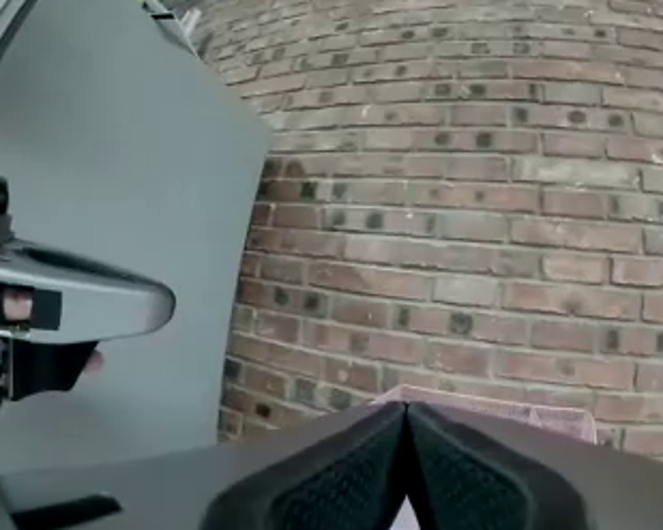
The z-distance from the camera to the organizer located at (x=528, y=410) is 44.5 cm.
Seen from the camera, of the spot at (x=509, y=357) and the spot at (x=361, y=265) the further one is the spot at (x=361, y=265).
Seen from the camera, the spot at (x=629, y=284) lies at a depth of 39.4 cm.
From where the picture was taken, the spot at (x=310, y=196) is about 69.5 cm away.
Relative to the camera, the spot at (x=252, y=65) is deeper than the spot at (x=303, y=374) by 22.9 cm.
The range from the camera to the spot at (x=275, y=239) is 71.7 cm.
